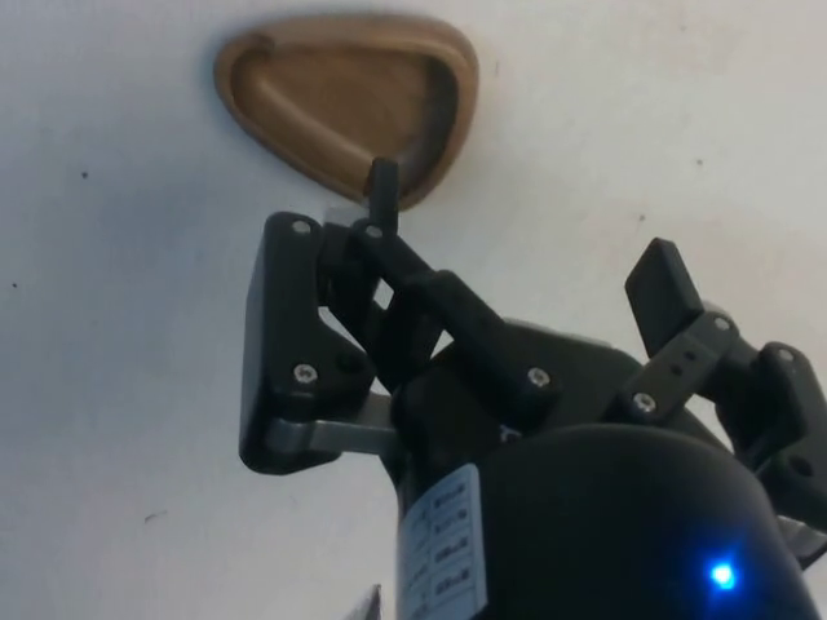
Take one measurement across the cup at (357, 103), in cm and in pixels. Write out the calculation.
Physical size ~ 10.0 cm
Edges: (215, 79), (470, 123)
Size in the image = sqrt((470 - 215)**2 + (123 - 79)**2) = 259 px
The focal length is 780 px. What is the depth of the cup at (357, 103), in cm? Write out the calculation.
Distance from the camera = focal length * physical size / size in the image = 780 * 10.0 / 259 = 30.1 cm
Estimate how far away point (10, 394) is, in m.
0.39
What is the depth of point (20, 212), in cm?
32.9
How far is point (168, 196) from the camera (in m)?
0.33
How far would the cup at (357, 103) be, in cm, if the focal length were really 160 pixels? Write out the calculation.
Distance from the camera = focal length * physical size / size in the image = 160 * 10.0 / 259 = 6.2 cm
